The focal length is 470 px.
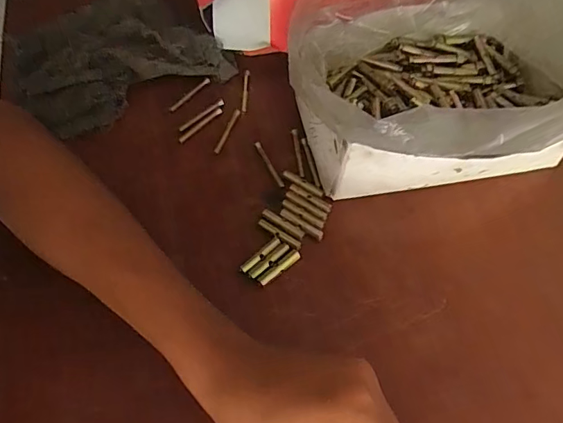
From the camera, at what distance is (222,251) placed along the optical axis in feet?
1.140

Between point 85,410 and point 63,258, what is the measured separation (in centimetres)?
10.0

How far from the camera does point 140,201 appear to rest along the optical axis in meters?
0.372

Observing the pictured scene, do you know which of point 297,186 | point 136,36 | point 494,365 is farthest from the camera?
point 136,36

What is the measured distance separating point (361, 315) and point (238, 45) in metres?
0.251

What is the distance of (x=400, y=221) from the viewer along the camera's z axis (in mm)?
368

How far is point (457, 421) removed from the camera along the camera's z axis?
300 millimetres

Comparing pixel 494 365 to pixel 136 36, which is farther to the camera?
pixel 136 36

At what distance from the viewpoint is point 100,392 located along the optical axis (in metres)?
0.298

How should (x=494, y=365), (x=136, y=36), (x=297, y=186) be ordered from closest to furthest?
(x=494, y=365)
(x=297, y=186)
(x=136, y=36)

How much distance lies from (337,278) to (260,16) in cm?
22.6

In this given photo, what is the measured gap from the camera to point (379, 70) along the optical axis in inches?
15.88

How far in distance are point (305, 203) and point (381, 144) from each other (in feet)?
0.274

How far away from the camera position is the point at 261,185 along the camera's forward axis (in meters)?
0.377

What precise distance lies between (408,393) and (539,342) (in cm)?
10.1

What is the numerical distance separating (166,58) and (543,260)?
0.345m

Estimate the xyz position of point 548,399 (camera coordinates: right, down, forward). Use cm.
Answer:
(17.1, 12.0, 31.1)

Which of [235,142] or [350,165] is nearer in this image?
[350,165]

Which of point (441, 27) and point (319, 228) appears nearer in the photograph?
point (319, 228)

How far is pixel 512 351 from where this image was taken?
326 mm

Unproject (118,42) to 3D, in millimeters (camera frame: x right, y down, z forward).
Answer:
(-145, -150, 406)

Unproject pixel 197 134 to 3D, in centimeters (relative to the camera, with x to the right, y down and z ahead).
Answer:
(-7.2, -6.6, 39.4)

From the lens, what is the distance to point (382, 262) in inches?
13.86
